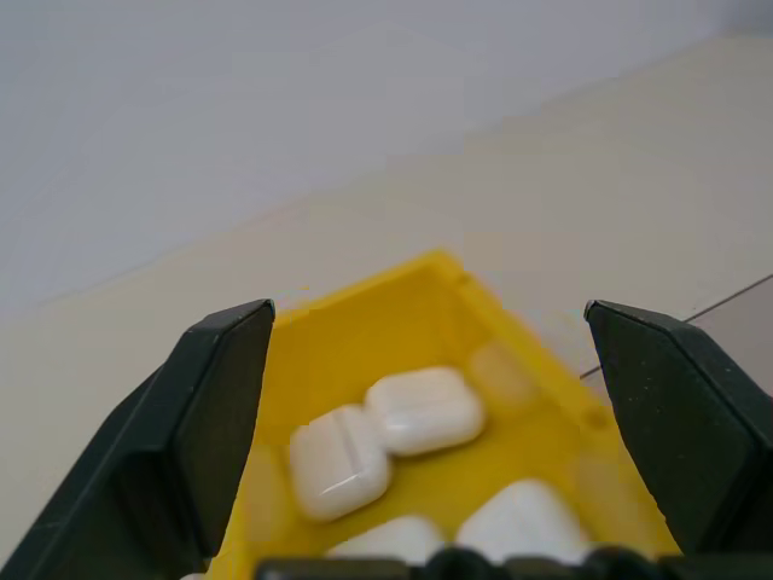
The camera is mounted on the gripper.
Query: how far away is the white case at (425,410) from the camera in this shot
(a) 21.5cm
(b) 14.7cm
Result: (a) 21.5cm
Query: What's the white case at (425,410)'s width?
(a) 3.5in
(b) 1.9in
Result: (b) 1.9in
